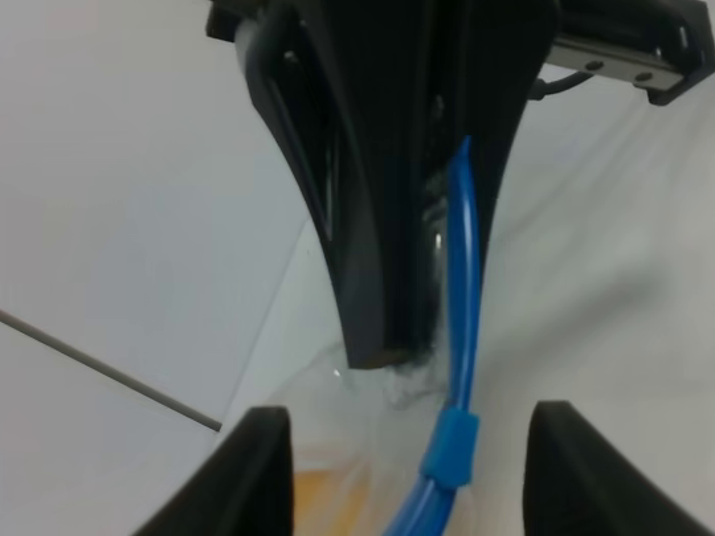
distance camera the slider seen at <450, 447>
Reply in plain English.
It's about 0.110 m away.
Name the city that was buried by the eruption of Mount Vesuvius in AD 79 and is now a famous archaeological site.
The city was Pompeii.
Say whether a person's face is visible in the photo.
No, there is no person's face in the photo.
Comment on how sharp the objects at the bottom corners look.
Blurry and out of focus
Guess how far the point at <347, 101> is from the lens. Reply in plain English.
Somewhere near 0.137 m.
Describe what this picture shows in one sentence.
A black robot gripper reaches down beside clear, crinkled plastic with a bright blue strip, above a pale surface.
Answer this for the image: the point at <379, 142> closer to the camera than the point at <560, 176>?
yes
which one is more distant the point at <632, 13> or the point at <242, 442>
Reply in plain English.
Looks like the point at <632, 13>.
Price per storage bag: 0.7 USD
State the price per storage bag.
0.7 USD
